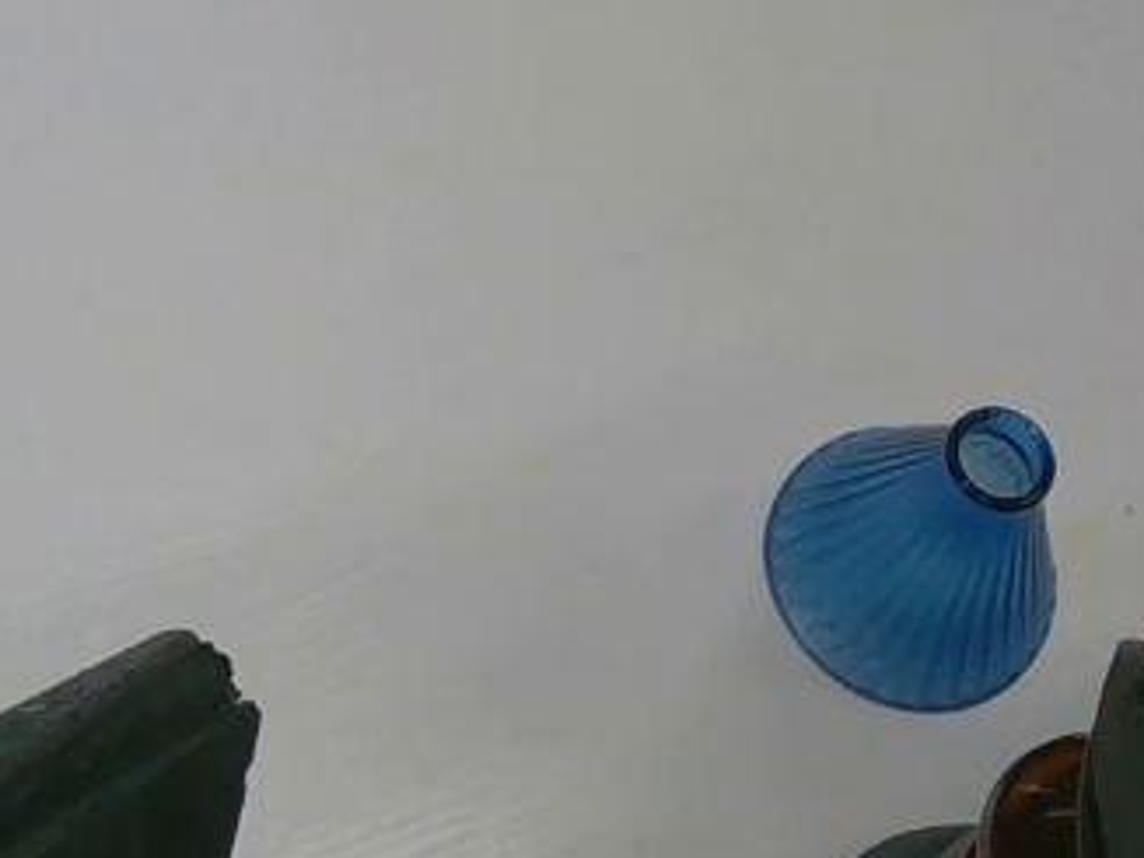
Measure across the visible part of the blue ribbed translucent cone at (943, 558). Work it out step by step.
Real size ≈ 8.5 cm
Opposite edges: (764, 558), (1051, 558)
Apparent size = 1051 - 764 = 287 px
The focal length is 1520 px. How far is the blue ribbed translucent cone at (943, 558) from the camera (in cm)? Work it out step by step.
Distance = focal length × real size / apparent size = 1520 × 8.5 / 287 = 45.0 cm
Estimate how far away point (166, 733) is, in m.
0.13
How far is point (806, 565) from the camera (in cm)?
45.6
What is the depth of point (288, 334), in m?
0.47
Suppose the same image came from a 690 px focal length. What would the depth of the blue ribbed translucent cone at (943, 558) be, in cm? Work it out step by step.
Distance = focal length × real size / apparent size = 690 × 8.5 / 287 = 20.4 cm
